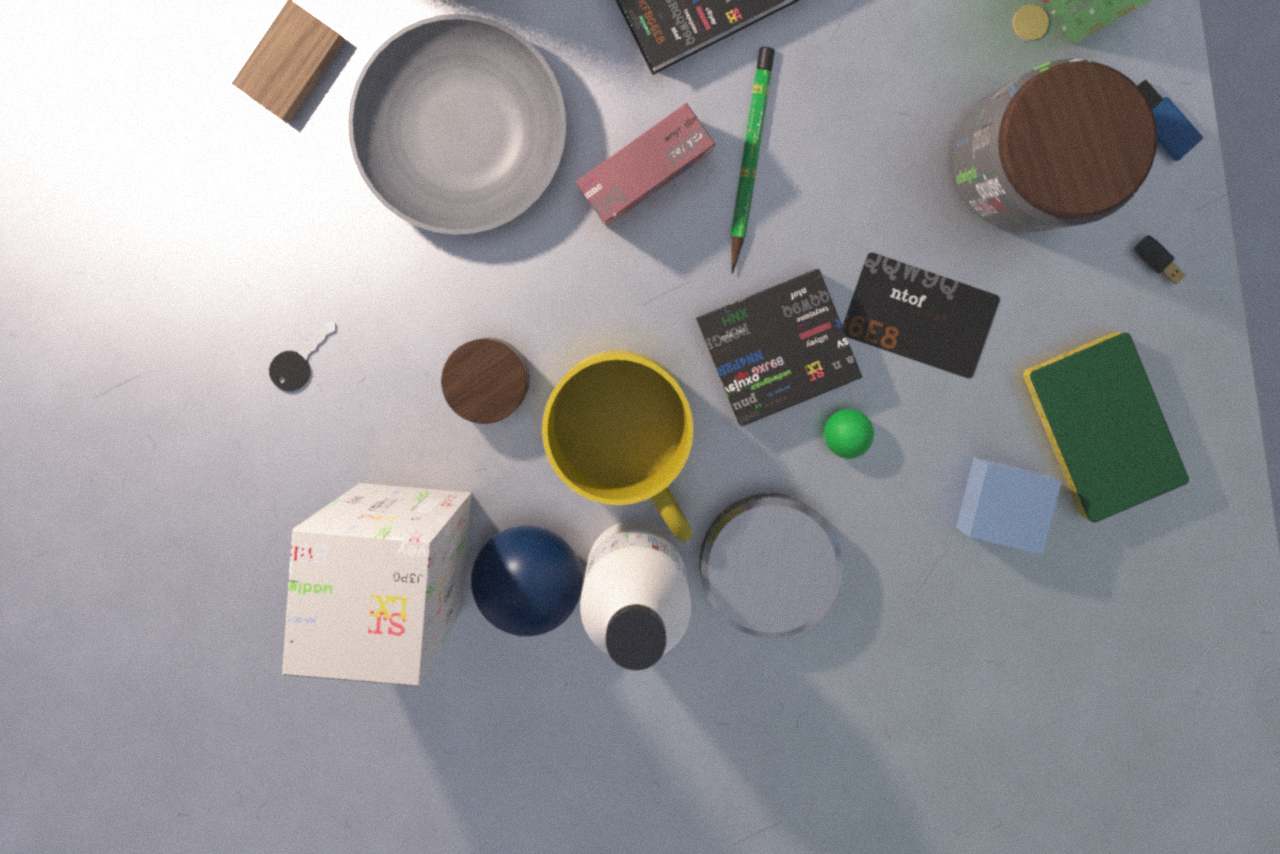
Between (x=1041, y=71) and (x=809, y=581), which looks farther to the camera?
(x=809, y=581)

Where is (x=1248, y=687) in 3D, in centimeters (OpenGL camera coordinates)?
(37.8, -16.2, -111.8)

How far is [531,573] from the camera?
3.430ft

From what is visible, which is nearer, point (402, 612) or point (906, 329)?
point (402, 612)

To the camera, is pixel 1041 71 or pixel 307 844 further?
pixel 307 844

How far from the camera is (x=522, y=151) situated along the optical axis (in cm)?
108.6

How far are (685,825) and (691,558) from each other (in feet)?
0.55

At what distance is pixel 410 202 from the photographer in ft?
3.53

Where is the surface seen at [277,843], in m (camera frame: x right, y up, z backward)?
(-0.226, -0.260, -1.123)

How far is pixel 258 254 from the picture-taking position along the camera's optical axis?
109.7cm

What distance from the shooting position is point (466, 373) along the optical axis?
41.86 inches

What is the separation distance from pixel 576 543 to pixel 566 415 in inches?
3.14

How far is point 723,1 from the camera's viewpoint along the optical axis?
105.2 centimetres

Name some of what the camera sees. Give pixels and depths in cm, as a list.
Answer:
- bowl [456, 124]: 108.7 cm
- plug [1159, 258]: 108.7 cm

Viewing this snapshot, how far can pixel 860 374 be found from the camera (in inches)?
42.25

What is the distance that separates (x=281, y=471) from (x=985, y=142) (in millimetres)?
464

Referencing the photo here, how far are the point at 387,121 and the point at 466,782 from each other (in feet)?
1.34

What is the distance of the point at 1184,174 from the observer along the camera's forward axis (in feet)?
3.59
